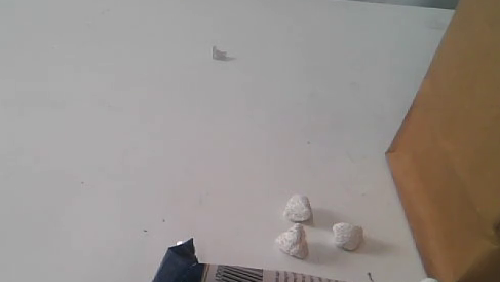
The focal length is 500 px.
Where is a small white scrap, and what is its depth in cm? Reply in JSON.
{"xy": [347, 234], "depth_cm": 28.9}
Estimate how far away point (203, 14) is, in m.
0.530
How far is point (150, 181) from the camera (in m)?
0.329
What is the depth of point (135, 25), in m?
0.509
